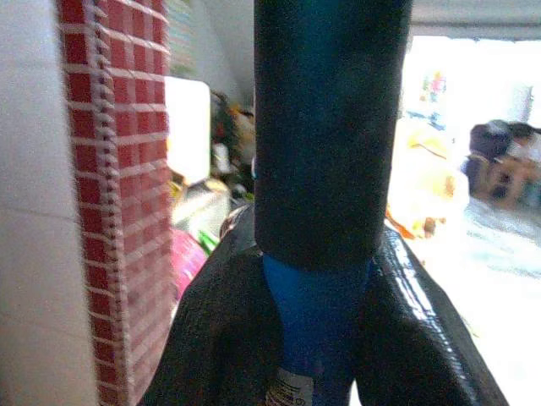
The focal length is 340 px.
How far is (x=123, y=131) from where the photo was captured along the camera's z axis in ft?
1.779

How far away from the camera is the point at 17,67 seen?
1.766 ft

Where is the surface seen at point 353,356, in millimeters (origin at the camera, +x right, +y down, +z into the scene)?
(16, 31, 67)

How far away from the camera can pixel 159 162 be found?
0.647 m

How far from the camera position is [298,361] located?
0.065 m

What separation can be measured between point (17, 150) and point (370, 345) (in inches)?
27.34

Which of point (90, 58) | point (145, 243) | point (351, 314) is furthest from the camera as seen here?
point (145, 243)

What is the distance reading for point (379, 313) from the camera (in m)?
0.061

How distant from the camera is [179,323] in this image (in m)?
0.060

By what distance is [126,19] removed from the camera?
50.6 cm

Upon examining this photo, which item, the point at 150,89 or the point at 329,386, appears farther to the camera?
the point at 150,89

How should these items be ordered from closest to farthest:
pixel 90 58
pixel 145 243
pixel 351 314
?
pixel 351 314
pixel 90 58
pixel 145 243

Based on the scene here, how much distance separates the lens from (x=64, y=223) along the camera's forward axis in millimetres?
585

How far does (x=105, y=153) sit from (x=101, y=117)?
52 mm

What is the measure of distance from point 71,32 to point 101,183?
0.217 m

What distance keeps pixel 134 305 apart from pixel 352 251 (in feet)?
2.137

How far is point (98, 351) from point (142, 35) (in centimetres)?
55.5

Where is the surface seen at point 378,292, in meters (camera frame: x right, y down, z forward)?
(0.020, 0.017, 0.063)

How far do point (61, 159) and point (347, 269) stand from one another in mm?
610

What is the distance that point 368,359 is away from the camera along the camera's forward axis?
0.211 ft

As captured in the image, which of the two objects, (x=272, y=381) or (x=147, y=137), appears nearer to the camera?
(x=272, y=381)

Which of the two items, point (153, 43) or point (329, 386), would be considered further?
point (153, 43)

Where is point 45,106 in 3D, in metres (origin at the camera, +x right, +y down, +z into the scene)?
(-0.352, -0.145, 0.539)
